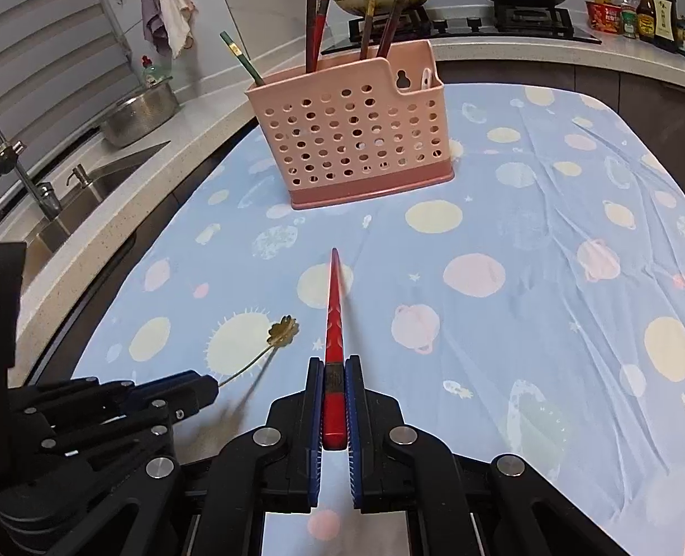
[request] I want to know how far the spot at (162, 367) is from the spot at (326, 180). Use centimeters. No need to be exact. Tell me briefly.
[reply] About 24 cm, straight-line.
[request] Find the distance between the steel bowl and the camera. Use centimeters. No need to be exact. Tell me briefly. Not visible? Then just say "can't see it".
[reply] Roughly 73 cm from the viewpoint.
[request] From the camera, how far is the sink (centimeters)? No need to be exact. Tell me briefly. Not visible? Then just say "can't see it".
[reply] About 71 cm from the camera.
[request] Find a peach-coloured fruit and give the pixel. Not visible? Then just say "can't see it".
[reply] can't see it
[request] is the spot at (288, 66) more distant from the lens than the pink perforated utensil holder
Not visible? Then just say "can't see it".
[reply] Yes
